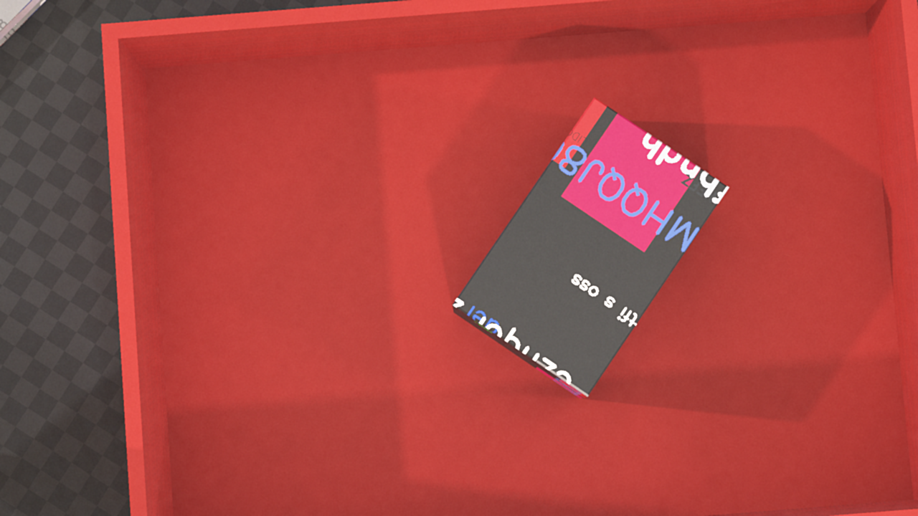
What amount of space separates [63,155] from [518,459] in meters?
0.276

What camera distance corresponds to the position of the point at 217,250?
90.5 cm

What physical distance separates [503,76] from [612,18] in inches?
2.59

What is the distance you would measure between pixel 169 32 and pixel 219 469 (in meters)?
0.217

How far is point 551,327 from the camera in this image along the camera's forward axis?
83.9cm

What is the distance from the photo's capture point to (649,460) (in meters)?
0.894

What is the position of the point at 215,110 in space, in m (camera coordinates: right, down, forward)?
(-0.123, -0.075, 0.912)

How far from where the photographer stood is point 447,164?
909 mm

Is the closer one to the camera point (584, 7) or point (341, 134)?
point (584, 7)

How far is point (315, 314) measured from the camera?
2.960ft

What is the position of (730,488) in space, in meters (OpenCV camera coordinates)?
(0.134, 0.114, 0.893)

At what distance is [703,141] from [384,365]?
19.5 cm

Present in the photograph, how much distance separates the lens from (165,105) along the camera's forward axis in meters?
0.912

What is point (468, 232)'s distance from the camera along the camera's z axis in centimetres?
90.5

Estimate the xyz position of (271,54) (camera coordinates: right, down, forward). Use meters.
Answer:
(-0.094, -0.102, 0.904)

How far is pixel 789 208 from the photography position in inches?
35.64

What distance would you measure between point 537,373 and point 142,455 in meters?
0.201

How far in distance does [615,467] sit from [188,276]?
23.3 cm

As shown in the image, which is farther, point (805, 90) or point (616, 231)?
point (805, 90)

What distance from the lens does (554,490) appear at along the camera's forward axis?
0.893 m

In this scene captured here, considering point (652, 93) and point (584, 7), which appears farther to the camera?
point (652, 93)
